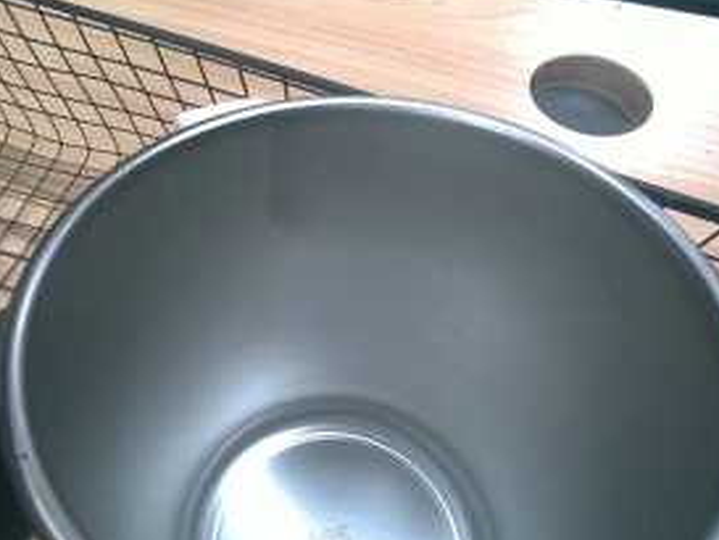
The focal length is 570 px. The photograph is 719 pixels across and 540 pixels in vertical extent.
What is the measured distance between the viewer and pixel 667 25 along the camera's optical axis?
0.29 metres

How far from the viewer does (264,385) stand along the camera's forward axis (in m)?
0.12

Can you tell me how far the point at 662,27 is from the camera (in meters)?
0.28

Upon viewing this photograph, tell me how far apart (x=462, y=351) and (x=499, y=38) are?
21.3 centimetres

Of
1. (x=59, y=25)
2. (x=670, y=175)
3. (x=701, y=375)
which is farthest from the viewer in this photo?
(x=59, y=25)

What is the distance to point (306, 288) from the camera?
108 mm

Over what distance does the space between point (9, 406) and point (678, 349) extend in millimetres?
81

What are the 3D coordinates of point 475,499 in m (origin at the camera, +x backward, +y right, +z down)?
(-0.109, 0.021, 0.043)

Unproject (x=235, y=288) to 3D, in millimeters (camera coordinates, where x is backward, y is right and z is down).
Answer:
(-101, -22, 3)

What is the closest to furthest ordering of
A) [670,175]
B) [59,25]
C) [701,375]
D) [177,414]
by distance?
[701,375], [177,414], [670,175], [59,25]

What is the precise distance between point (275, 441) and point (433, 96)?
7.08 inches

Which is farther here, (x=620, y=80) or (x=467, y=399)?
(x=620, y=80)

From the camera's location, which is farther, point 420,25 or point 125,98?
point 420,25

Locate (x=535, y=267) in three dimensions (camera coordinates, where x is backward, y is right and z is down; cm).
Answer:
(-9.6, 2.8, 0.0)

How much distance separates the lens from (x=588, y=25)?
28.3 centimetres

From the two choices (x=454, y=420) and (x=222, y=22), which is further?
(x=222, y=22)

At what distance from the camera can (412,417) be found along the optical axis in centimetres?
11.9

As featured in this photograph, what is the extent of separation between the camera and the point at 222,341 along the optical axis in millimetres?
104

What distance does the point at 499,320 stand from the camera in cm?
10.2

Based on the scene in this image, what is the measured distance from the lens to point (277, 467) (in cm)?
11.5

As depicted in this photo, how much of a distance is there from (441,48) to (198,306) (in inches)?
8.39

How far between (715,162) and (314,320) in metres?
0.20

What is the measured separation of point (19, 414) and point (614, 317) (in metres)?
0.08
